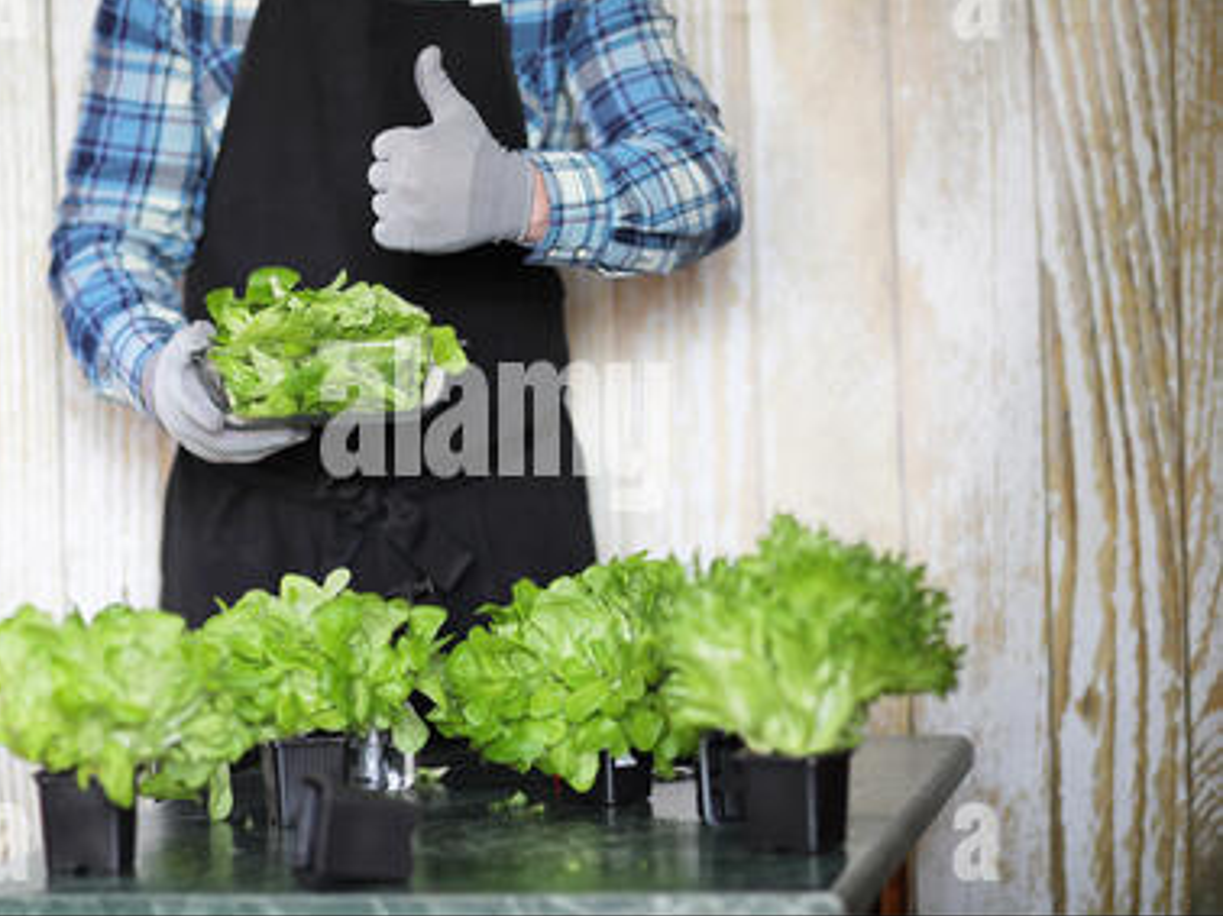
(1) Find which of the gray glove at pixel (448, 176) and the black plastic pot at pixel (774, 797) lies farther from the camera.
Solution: the gray glove
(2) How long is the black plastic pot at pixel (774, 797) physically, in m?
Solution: about 0.09 m
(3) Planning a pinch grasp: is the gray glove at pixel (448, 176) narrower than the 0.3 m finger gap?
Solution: yep
